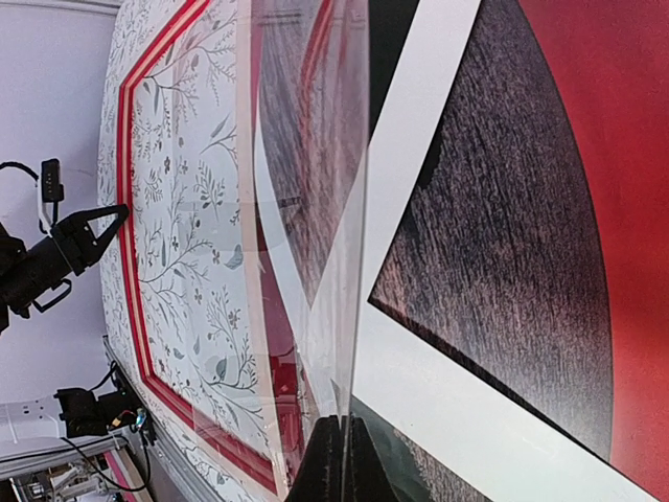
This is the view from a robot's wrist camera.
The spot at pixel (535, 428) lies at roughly 115 mm from the camera.
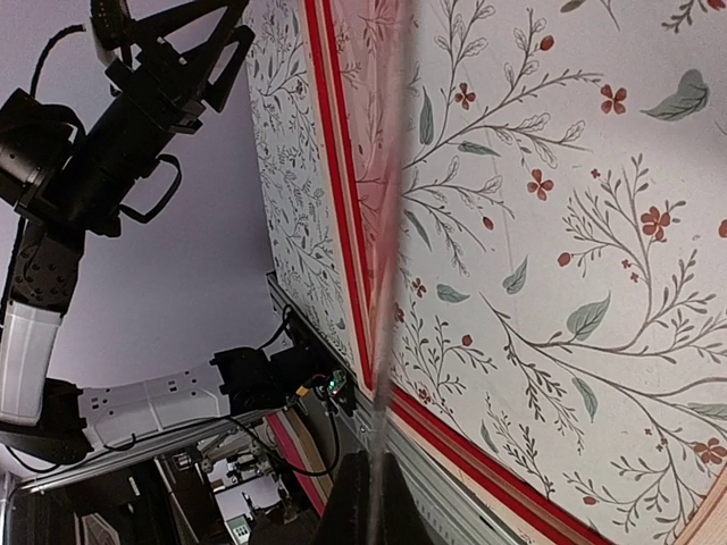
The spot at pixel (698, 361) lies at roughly 111 mm from the camera.
